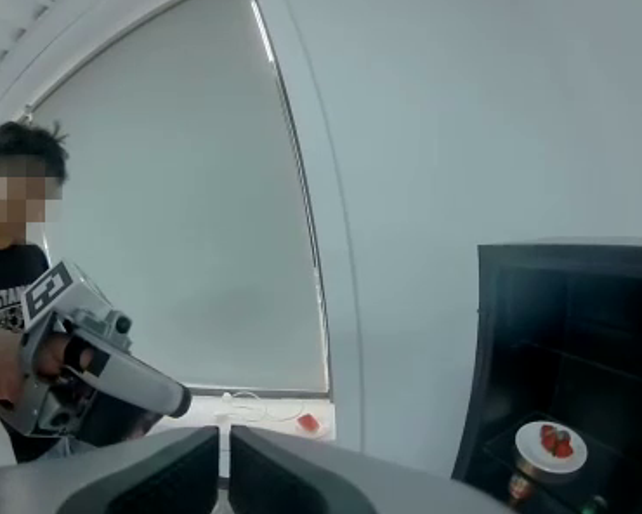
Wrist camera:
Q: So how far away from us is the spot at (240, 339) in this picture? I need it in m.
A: 1.046 m
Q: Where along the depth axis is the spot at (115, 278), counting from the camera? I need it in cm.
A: 107.9 cm
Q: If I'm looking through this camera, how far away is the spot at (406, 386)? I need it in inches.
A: 35.1 in
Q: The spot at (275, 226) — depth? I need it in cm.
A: 99.6 cm
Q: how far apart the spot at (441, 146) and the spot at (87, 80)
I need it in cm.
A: 185.9 cm
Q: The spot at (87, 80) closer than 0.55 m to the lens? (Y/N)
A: N
